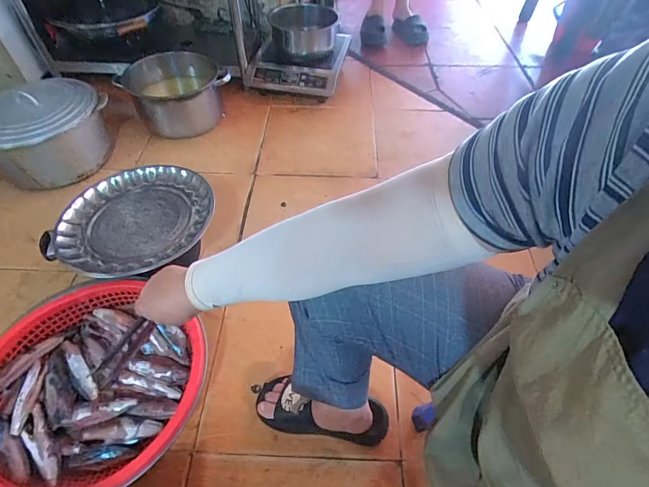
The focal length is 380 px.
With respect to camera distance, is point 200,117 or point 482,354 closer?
point 482,354

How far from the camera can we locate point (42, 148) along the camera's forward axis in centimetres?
112.0

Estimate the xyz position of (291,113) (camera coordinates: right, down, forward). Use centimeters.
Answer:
(-12.6, -50.5, 146.0)

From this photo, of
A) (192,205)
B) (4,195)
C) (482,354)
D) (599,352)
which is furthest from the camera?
(4,195)

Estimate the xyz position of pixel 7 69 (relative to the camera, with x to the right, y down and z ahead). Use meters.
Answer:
(-1.252, -0.687, 1.490)

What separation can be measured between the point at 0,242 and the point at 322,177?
3.140 feet

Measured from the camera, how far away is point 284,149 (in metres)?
1.348

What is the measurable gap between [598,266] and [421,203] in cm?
12.3

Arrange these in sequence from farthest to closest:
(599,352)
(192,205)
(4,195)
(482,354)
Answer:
(4,195) → (192,205) → (482,354) → (599,352)

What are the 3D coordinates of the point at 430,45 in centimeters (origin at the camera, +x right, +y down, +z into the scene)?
(52.6, -98.2, 186.6)

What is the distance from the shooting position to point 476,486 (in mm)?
409

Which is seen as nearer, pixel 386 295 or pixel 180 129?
pixel 386 295

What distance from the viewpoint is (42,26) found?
1566mm

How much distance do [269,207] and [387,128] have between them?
23.84 inches

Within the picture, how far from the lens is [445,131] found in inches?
56.17

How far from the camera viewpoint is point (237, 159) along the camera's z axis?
132.4 centimetres

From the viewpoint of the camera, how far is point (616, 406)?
0.191 metres

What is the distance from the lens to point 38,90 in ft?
3.962

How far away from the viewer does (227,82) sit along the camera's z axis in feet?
4.606

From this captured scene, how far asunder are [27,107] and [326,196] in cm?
95.1

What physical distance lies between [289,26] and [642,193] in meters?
1.849

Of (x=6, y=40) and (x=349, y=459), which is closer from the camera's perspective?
(x=349, y=459)

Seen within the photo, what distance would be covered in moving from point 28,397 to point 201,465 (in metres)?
0.341
